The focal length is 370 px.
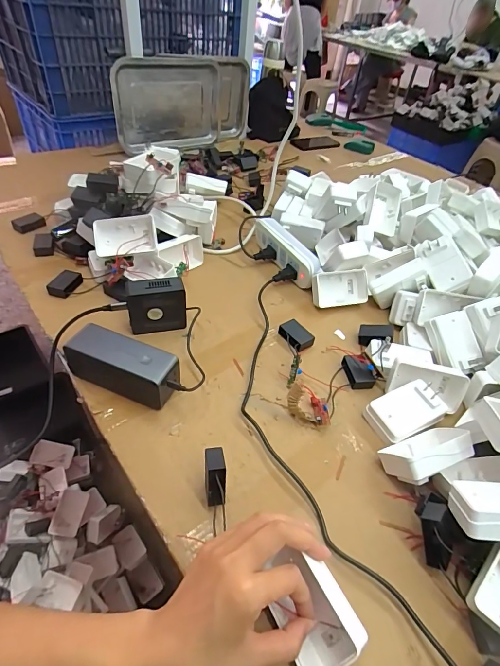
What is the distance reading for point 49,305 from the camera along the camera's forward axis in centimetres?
55.3

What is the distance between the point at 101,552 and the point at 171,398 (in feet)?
1.925

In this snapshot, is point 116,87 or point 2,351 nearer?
point 116,87

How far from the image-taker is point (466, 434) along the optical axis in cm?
39.5

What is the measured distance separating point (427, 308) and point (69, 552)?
0.831 meters

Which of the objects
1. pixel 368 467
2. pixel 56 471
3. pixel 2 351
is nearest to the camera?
pixel 368 467

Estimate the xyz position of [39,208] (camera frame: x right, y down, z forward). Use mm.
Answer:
(-411, -243, 728)

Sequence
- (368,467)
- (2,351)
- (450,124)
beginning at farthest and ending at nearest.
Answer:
(450,124) > (2,351) > (368,467)

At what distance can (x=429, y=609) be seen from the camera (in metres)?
0.329

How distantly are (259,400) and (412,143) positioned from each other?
264.7 cm

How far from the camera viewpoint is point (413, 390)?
0.457 metres

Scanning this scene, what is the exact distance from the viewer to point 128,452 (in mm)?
406

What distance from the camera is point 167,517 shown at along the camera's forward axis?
35.9 cm

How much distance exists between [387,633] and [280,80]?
1195mm

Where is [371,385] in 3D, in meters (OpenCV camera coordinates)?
(0.161, 0.070, 0.497)

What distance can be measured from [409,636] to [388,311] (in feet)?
1.417

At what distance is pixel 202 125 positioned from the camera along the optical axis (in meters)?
1.038

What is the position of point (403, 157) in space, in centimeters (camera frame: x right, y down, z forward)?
(48.4, -55.1, 117.4)

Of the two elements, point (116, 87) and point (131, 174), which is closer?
point (131, 174)

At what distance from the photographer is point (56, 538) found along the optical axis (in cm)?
77.1

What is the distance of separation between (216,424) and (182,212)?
351mm

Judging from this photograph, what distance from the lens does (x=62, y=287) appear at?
549 millimetres

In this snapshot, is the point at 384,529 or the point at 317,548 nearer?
the point at 317,548
